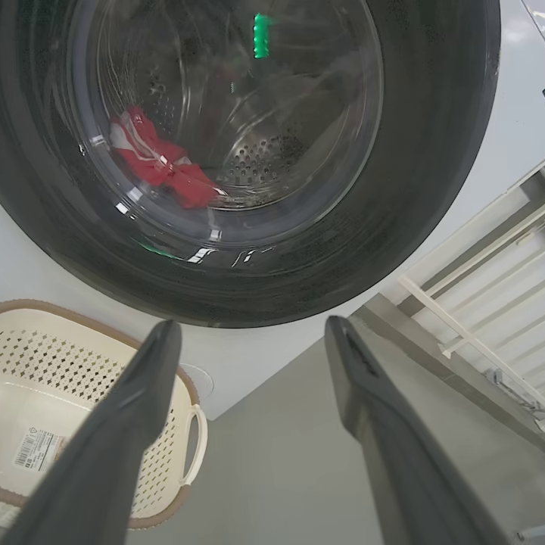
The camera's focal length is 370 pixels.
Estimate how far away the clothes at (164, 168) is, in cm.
42.7
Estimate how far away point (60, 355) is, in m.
0.504
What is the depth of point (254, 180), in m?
0.461
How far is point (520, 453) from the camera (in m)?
1.885
